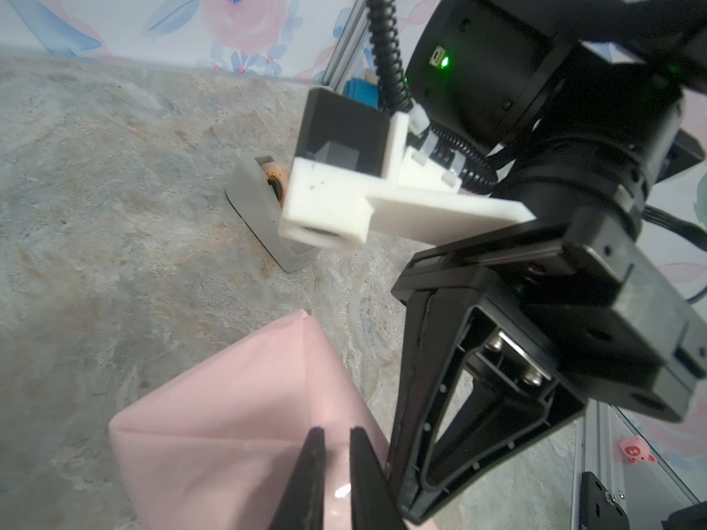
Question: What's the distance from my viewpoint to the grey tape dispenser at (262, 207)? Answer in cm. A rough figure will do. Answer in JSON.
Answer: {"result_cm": 30}

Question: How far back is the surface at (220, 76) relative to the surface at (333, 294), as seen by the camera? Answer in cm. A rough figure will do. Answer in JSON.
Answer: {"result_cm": 9}

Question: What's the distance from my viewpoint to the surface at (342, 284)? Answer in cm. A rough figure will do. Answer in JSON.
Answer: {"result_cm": 35}

